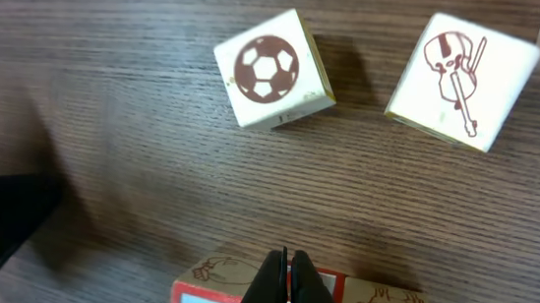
> To grasp the violin cube at x=471, y=64, what opening width is needed?
2.9 cm
> How far does the camera sit from the violin cube at x=471, y=64?
8.5 cm
> what is distance of the pale cube at x=268, y=59 to the camera
10.0 cm
